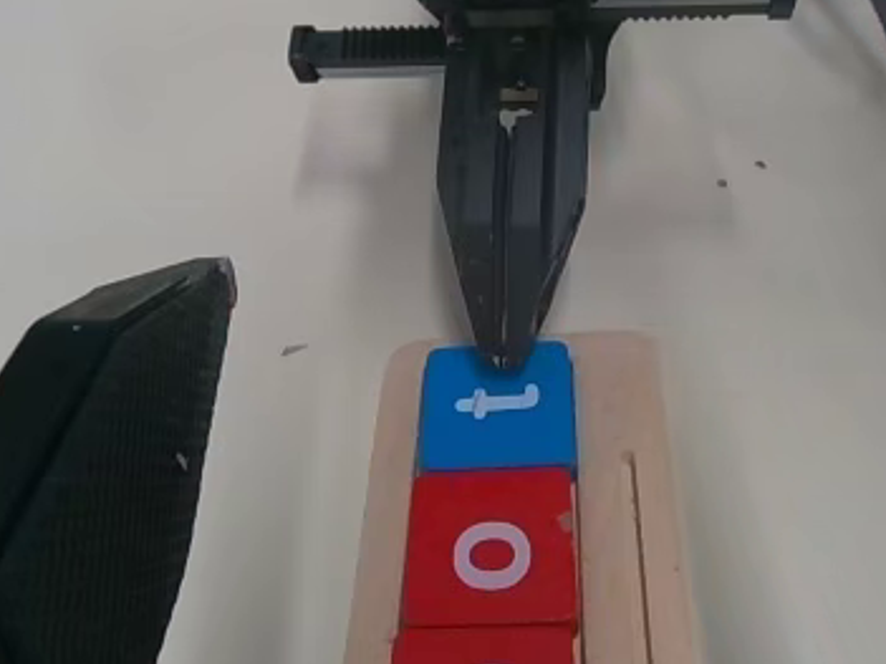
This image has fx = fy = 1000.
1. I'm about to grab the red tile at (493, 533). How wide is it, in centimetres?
3.0 centimeters
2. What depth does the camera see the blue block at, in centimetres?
19.8 centimeters
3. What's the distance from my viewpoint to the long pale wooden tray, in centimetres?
17.6 centimeters
